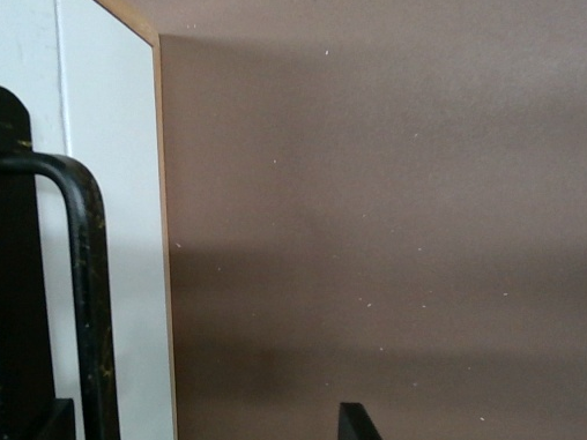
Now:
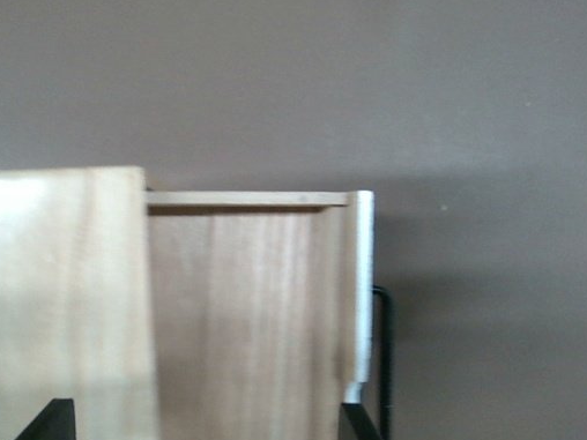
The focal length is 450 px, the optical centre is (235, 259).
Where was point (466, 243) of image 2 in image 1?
out of view
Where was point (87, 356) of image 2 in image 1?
out of view
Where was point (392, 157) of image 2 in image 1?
out of view
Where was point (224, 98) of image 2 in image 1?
out of view
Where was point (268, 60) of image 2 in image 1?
out of view
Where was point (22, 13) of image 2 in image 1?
out of view
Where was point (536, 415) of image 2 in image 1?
out of view
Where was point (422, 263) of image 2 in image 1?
out of view
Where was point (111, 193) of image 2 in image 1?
out of view
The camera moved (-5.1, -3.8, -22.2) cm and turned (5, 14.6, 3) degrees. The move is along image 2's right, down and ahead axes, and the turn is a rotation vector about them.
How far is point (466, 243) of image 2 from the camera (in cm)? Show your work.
Match in image 1: out of view, so can't triangulate
Depth ≈ 51.5 cm
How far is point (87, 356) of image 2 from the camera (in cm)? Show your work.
Match in image 1: out of view, so can't triangulate
Depth ≈ 29.1 cm
